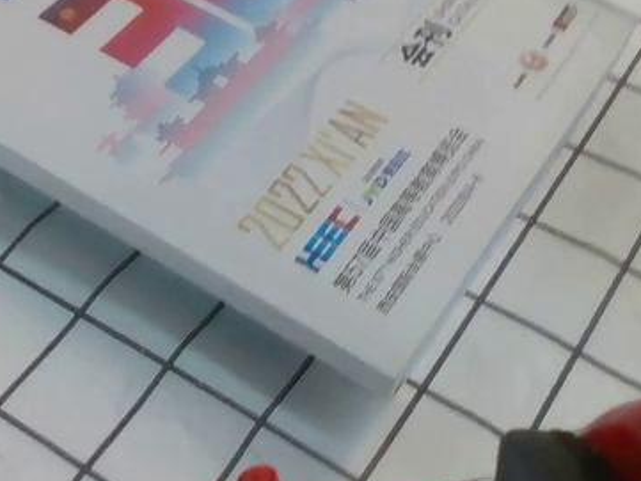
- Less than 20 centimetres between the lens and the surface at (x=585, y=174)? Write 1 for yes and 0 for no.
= 0
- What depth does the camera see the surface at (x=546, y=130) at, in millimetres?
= 430
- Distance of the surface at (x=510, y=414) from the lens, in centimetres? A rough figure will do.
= 39
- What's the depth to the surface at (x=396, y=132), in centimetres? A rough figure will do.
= 42
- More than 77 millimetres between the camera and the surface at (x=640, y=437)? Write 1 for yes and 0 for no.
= 1
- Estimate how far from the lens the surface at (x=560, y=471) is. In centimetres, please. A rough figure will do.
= 10
